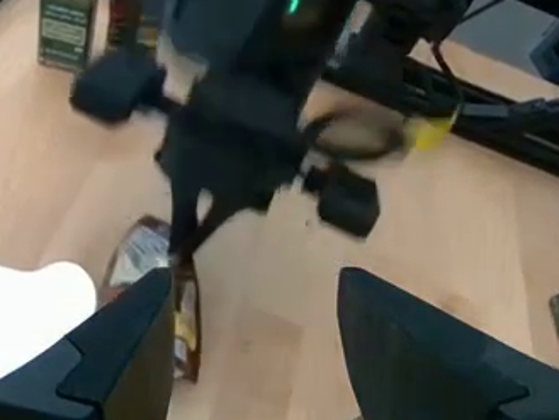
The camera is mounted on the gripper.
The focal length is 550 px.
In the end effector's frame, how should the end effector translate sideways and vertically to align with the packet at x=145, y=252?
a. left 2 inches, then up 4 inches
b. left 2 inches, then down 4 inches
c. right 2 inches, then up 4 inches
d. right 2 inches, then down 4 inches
b. left 2 inches, then down 4 inches
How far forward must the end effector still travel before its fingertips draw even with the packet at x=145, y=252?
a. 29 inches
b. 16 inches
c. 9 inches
c. 9 inches
